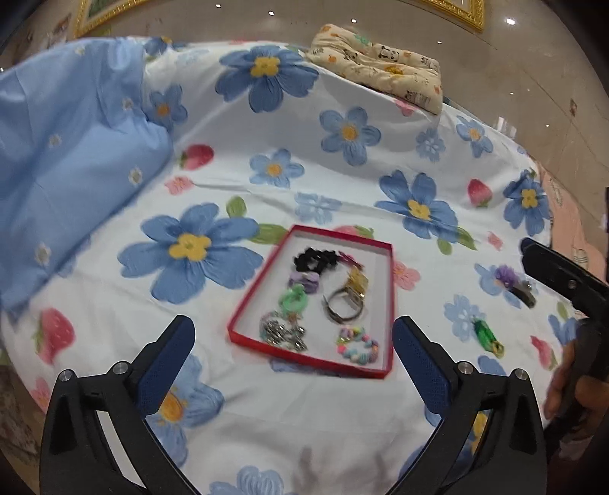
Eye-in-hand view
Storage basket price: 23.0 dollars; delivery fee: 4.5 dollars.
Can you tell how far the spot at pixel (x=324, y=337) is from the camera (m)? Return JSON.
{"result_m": 0.31}
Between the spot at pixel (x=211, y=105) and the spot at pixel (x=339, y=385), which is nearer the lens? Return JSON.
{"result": "spot at pixel (x=339, y=385)"}
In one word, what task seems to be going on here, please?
Sorting
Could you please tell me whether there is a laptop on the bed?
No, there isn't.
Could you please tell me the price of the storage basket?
The storage basket costs 23.0 dollars.
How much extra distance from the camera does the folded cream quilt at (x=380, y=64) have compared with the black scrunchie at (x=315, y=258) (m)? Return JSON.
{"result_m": 0.09}
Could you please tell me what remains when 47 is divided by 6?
A remainder of 5
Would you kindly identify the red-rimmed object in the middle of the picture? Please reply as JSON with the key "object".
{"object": "box"}
